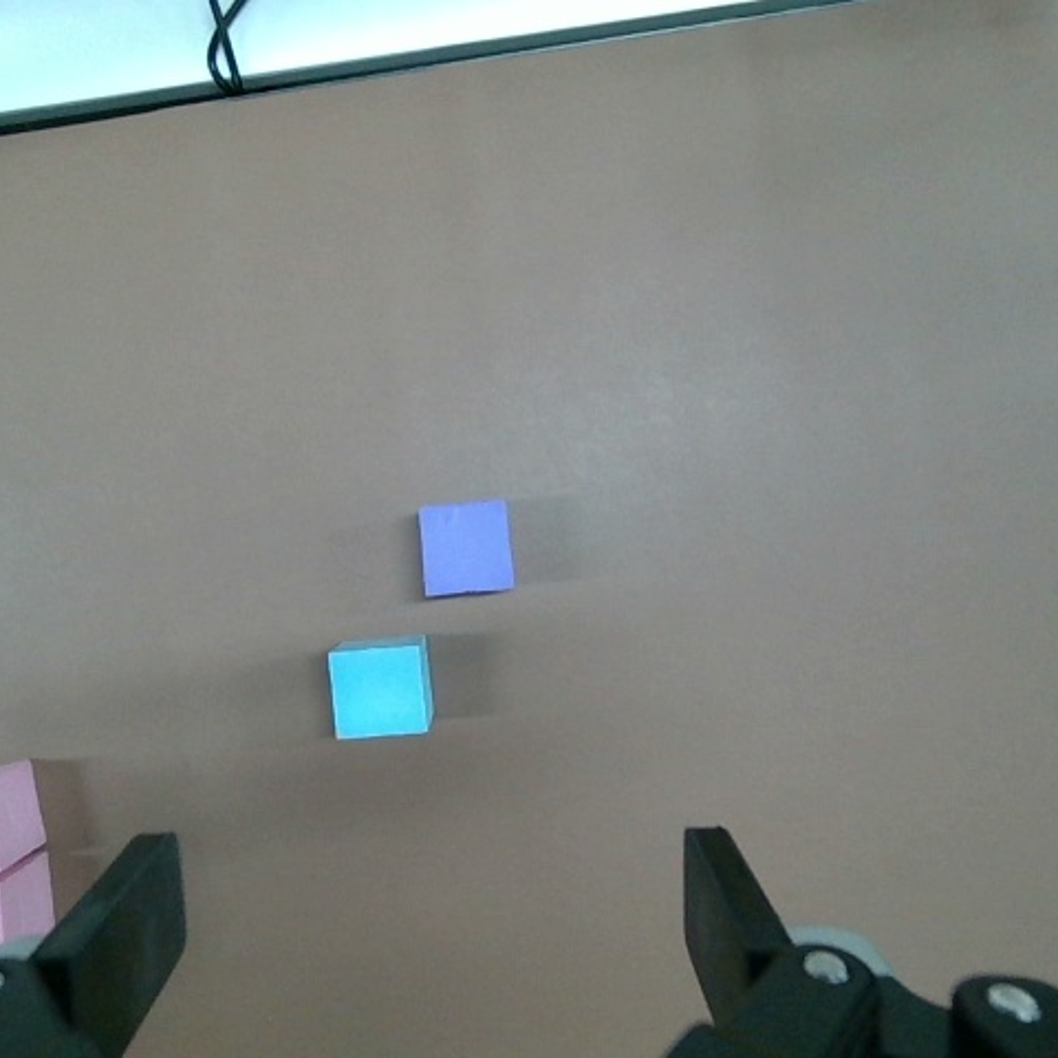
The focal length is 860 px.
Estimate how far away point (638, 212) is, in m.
0.621
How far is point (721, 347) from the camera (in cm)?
62.0
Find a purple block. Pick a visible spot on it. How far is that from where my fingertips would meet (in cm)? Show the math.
Where the fingertips would meet: pixel (435, 843), depth ≈ 16.4 cm
Purple block: pixel (466, 538), depth ≈ 56.4 cm
Forward = object depth − fingertip depth = 56.4 − 16.4 = 40.0 cm
Right of the fingertips ≈ -0.6 cm
Down from the fingertips ≈ -5.6 cm
Total distance = √(forward² + right² + down²) = √(40.0² + (-0.6)² + (-5.6)²) = 40.4 cm
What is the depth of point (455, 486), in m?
0.622
